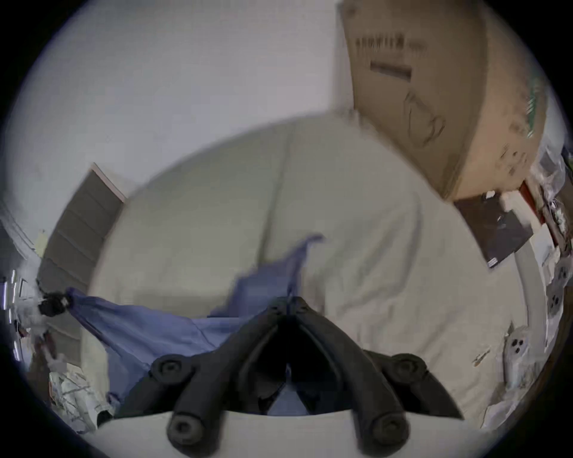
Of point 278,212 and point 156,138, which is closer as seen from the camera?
point 278,212

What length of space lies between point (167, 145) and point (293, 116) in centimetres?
63.2

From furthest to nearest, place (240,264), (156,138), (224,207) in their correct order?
1. (156,138)
2. (224,207)
3. (240,264)

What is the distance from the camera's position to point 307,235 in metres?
0.28

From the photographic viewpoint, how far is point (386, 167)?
32.7cm

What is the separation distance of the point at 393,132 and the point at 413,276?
0.39m

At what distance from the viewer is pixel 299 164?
1.302 feet

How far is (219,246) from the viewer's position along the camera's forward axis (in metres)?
0.32

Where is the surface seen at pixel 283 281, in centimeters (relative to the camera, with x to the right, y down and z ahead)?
(-0.5, 7.9, 24.7)

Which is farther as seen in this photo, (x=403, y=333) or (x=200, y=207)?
(x=200, y=207)

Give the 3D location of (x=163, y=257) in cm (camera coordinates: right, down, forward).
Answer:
(-30.9, 7.1, 35.1)

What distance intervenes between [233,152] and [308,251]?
463mm

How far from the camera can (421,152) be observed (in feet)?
0.91

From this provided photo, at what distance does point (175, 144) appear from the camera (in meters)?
0.66

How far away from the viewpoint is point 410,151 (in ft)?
1.03

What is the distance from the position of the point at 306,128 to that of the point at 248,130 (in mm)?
267

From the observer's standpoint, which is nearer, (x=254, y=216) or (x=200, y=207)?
(x=254, y=216)

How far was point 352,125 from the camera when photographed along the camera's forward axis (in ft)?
1.52

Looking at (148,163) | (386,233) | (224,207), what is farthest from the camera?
(148,163)

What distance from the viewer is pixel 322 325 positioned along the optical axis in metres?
0.07

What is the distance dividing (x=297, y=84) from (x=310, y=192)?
1.813 ft

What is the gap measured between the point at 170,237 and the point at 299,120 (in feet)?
1.97

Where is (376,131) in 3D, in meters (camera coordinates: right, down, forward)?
(0.279, -0.304, 0.421)
